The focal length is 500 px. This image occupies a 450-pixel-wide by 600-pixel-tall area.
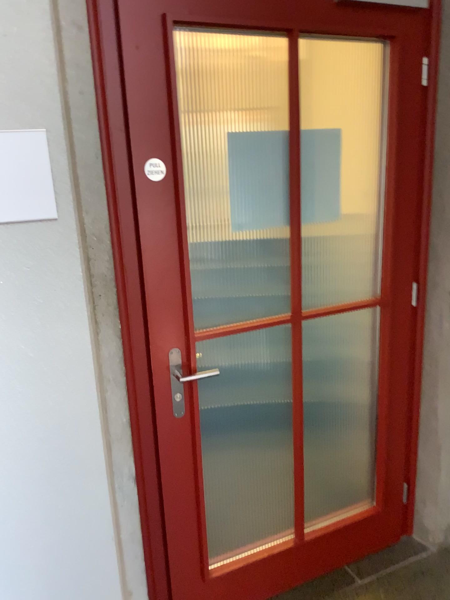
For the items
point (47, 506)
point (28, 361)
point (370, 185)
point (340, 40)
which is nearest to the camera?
point (28, 361)

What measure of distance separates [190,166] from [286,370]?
75 cm

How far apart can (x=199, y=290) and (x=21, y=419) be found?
616 mm

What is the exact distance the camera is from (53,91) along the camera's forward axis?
1184 mm

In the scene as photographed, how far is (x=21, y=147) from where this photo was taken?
1.18 metres

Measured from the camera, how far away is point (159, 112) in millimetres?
1350

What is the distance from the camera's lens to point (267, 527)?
1853mm

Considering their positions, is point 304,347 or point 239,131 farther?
point 304,347

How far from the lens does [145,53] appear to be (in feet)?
4.29

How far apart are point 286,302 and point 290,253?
17 centimetres

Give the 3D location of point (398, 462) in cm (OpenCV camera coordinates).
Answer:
(72, 70, 206)

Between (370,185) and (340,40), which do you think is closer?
(340,40)

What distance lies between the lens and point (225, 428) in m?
1.70

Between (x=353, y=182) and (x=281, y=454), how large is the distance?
1002 millimetres

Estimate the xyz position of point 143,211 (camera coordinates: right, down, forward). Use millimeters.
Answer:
(-228, -232, 1397)

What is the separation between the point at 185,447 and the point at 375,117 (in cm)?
127

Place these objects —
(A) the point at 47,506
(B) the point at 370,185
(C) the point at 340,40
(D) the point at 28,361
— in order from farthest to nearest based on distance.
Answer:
1. (B) the point at 370,185
2. (C) the point at 340,40
3. (A) the point at 47,506
4. (D) the point at 28,361

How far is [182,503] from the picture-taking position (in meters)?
1.65

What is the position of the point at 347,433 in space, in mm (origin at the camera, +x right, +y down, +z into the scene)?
(477, 544, 1929)

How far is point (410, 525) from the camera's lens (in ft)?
7.02

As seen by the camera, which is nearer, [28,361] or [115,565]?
[28,361]

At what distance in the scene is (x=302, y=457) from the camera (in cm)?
185

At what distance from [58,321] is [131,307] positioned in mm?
223
